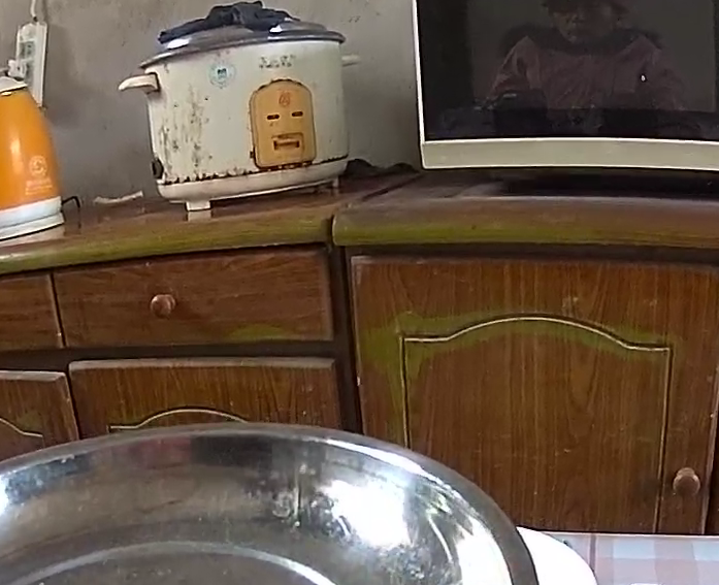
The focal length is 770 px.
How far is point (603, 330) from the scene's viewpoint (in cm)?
70.9

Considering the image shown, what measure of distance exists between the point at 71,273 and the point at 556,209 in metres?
0.57

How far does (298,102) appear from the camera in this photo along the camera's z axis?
96.2 centimetres

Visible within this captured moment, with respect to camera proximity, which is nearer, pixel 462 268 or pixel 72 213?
pixel 462 268

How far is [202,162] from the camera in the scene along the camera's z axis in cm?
96.5

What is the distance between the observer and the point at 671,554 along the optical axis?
1.824ft

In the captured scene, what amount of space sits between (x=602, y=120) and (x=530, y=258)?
0.17 metres

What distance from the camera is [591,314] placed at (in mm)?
710

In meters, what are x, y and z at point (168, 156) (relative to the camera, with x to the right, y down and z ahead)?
(-0.253, -0.186, 0.993)

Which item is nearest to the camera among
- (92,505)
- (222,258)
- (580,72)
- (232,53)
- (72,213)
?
(92,505)

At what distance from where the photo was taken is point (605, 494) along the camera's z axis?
2.431 ft

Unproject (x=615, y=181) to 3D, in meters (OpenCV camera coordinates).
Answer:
(0.268, -0.127, 0.791)

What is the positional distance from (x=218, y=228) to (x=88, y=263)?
18.4cm

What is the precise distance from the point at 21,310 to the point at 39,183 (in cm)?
25.3

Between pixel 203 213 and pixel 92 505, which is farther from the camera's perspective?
pixel 203 213

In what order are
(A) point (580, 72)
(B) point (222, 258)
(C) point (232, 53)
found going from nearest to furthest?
(A) point (580, 72), (B) point (222, 258), (C) point (232, 53)

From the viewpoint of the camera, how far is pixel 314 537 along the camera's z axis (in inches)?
7.83

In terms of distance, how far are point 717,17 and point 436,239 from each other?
36.2 centimetres

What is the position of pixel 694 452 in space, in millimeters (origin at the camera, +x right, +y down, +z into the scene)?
(332, 151, 701)

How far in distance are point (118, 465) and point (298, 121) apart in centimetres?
79.0

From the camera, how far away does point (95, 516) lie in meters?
0.21

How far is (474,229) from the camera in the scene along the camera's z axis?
28.65 inches

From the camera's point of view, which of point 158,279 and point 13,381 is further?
point 13,381
